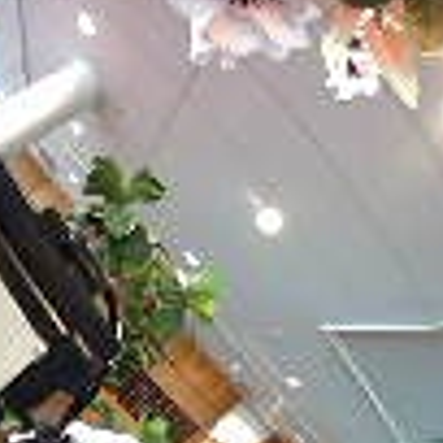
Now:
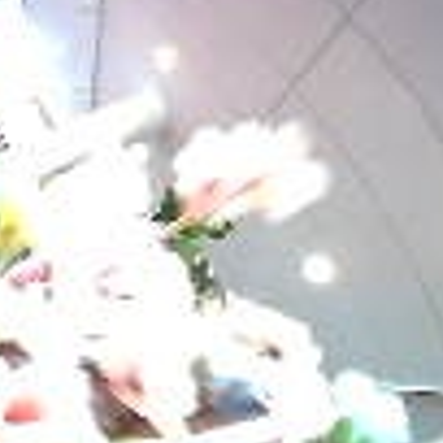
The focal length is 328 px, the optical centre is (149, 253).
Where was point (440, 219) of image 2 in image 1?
[381, 149]
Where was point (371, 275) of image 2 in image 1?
[319, 214]
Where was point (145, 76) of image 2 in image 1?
[72, 43]
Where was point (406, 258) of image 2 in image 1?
[351, 192]
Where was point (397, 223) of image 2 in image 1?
[337, 158]
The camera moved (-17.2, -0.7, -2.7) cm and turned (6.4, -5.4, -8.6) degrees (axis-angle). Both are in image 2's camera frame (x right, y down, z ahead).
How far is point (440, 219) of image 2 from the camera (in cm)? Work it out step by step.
Match in image 1: (381, 149)
Lens distortion: too large to triangulate
Depth by eye: about 138.7 cm
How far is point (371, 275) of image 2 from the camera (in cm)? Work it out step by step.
Match in image 1: (319, 214)
Lens distortion: too large to triangulate
Depth by eye: about 202.1 cm
